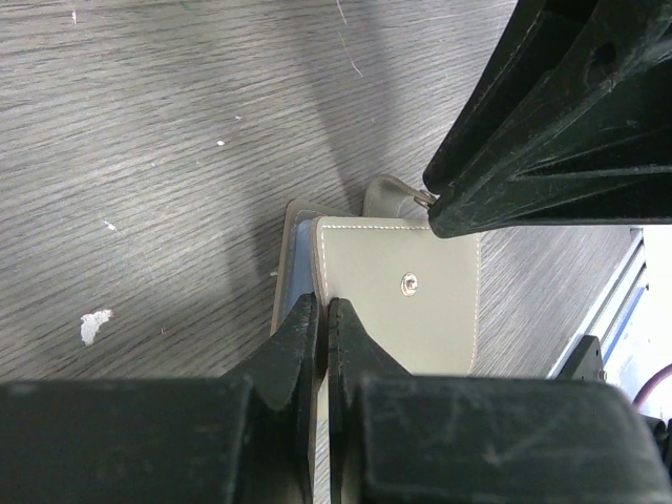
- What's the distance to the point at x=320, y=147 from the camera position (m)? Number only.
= 0.179
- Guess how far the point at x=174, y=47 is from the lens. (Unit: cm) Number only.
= 13.7
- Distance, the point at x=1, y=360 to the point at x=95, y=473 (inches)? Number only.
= 4.0
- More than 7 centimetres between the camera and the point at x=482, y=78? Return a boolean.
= true
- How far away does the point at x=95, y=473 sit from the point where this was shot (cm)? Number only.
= 2.9
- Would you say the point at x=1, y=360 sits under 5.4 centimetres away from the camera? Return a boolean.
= false
